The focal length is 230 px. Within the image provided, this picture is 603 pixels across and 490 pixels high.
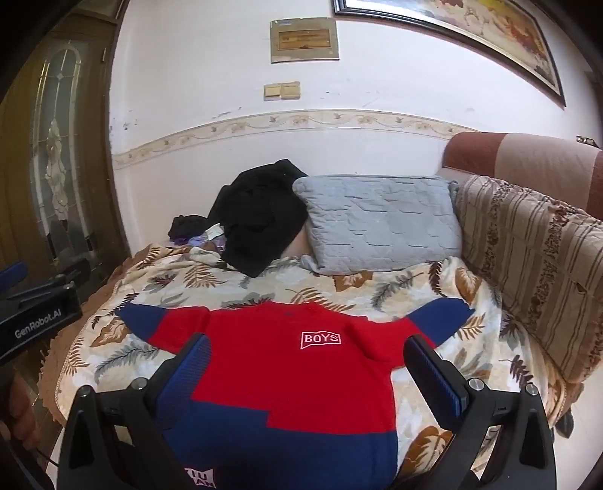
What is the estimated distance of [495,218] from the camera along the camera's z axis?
0.508 metres

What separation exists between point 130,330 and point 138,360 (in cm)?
12.8

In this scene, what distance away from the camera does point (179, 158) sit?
1002mm

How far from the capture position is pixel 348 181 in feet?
2.471

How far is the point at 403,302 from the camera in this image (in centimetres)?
56.8

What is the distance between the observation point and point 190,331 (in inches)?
18.94

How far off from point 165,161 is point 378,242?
115.9cm

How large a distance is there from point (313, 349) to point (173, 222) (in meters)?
1.060

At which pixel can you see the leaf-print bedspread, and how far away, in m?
(264, 287), 0.678 m

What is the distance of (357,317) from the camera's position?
1.689ft

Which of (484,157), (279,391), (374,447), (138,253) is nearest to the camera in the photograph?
(374,447)

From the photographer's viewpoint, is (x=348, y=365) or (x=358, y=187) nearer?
(x=348, y=365)

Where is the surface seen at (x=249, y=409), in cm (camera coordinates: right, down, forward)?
(-9.3, 23.7, 32.3)

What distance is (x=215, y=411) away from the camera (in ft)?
1.028

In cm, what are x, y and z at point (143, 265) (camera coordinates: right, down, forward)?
(-65.4, -0.1, 76.5)

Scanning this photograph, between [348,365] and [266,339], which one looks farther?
[266,339]

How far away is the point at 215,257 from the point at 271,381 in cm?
54.3

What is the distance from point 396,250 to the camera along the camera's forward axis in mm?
692
